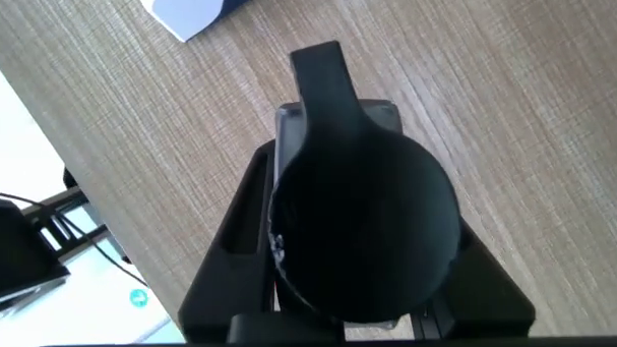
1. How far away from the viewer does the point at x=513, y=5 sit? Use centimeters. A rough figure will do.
16 cm.
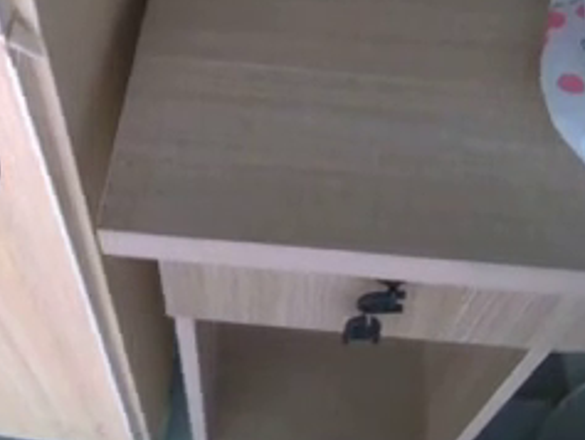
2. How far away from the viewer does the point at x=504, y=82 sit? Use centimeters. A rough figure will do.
53 cm.
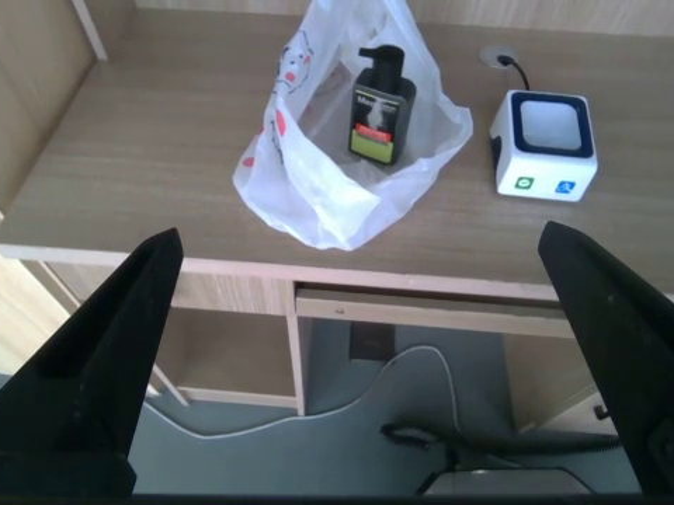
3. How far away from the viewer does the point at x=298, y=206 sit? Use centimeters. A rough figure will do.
46 cm.
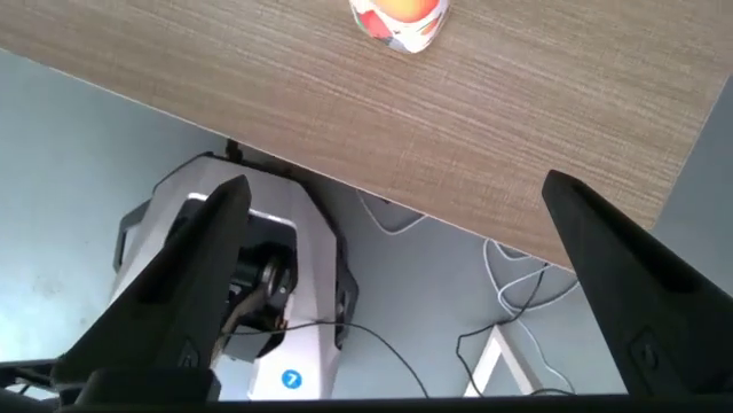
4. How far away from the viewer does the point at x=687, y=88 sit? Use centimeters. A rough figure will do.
25 cm.
